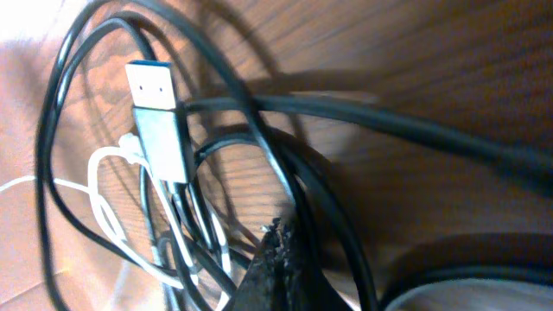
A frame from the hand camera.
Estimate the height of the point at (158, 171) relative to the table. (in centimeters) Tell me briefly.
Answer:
The point at (158, 171) is 1.7 cm above the table.
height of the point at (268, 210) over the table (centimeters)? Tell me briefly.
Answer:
Measured up from the table, the point at (268, 210) is at 0.0 cm.
